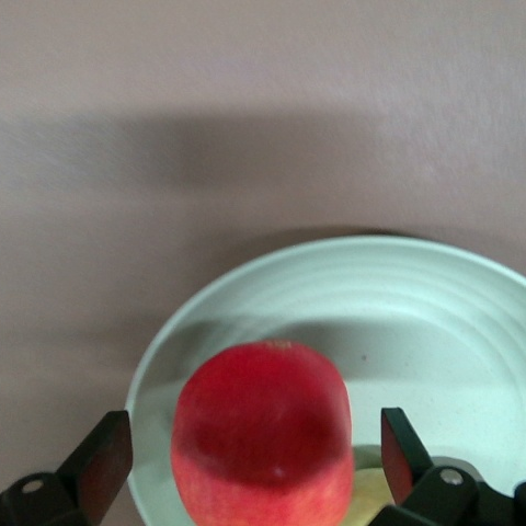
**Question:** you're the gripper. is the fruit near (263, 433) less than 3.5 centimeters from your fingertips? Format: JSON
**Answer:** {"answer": true}

